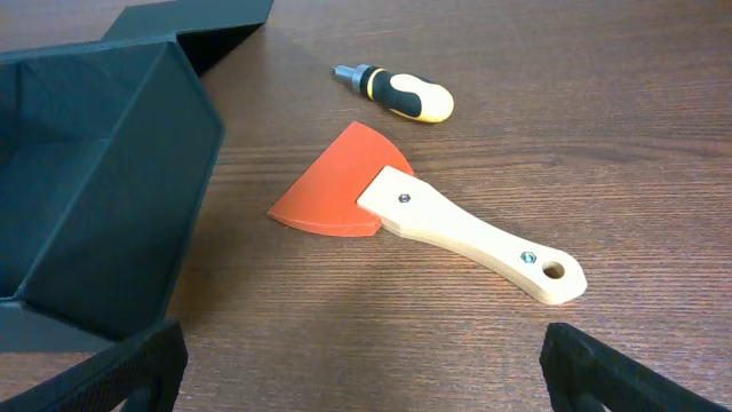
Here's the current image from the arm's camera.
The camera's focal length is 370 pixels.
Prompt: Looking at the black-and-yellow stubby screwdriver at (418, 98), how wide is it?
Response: 1.0 in

